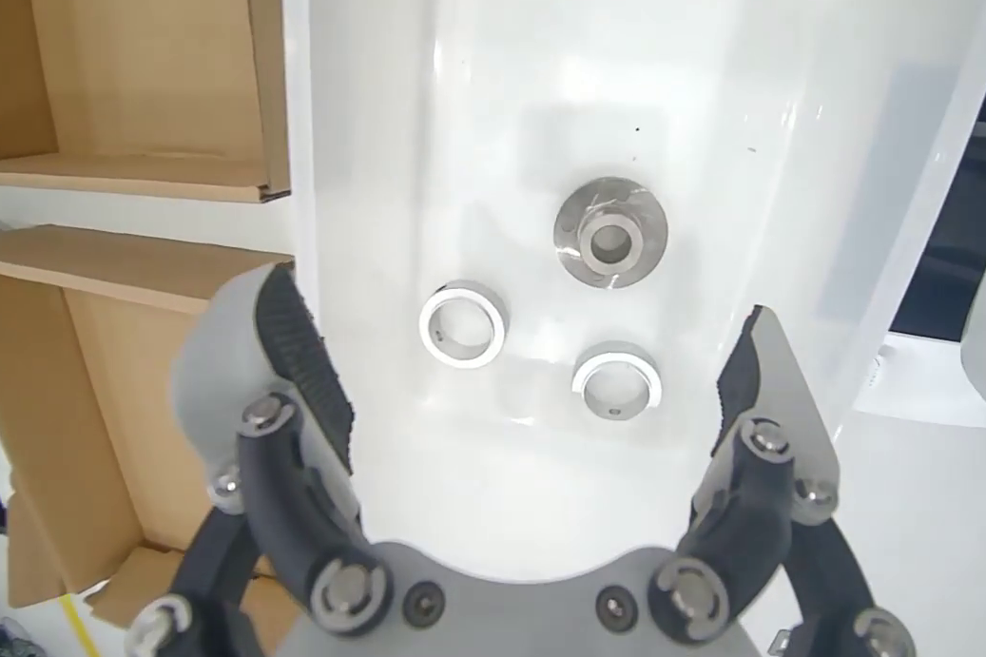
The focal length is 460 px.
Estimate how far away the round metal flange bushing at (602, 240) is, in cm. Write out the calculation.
Actual size ≈ 5.4 cm
Endpoints: (570, 273), (650, 193)
Size in pixels = √((650 - 570)² + (273 - 193)²) = 113 px
Depth = focal length × actual size / size in pixels = 460 × 5.4 / 113 = 22.0 cm
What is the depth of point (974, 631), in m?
1.115
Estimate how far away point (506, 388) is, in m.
0.276
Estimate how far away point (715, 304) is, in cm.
23.7
